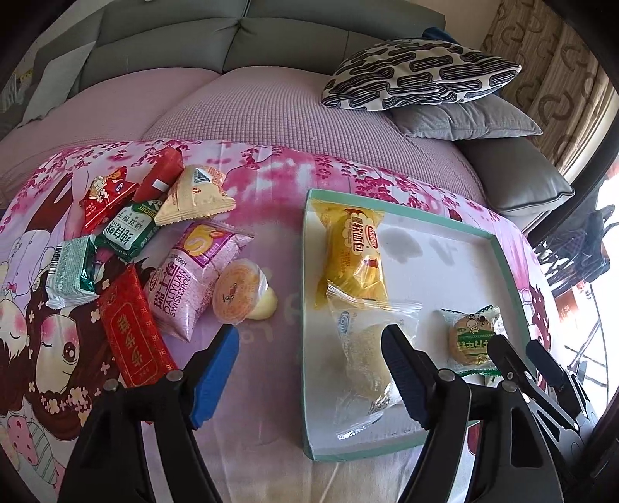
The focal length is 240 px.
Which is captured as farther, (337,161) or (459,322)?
(337,161)

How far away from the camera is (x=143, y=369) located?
124 mm

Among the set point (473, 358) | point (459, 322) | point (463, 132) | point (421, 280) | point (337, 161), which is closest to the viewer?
point (473, 358)

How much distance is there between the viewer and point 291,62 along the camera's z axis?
581 mm

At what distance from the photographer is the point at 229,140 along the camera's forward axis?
30.4 cm

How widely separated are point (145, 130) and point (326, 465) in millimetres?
581

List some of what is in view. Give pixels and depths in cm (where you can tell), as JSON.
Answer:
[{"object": "patterned pillow", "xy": [418, 74]}, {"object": "green-wrapped round biscuit", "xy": [470, 338], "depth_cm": 17.9}, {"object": "yellow bread pack", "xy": [353, 250], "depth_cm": 17.3}, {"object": "orange jelly cup", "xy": [238, 295], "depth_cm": 15.3}, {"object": "red pack", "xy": [133, 328], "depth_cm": 13.4}, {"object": "pink Swiss-roll pack", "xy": [193, 278], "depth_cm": 15.9}]

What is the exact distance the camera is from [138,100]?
365 mm

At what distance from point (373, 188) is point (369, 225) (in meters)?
0.129

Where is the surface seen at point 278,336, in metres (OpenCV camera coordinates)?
(-0.023, 0.054, 0.177)

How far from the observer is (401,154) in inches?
14.40

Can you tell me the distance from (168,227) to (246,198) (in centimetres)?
8.8

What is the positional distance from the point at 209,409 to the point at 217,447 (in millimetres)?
100

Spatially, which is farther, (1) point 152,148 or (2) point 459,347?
(1) point 152,148

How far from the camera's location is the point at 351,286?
17.1 cm

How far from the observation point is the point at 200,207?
174mm

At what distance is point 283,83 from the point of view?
441mm

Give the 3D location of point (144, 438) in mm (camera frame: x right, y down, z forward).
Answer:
(-123, 129, 109)
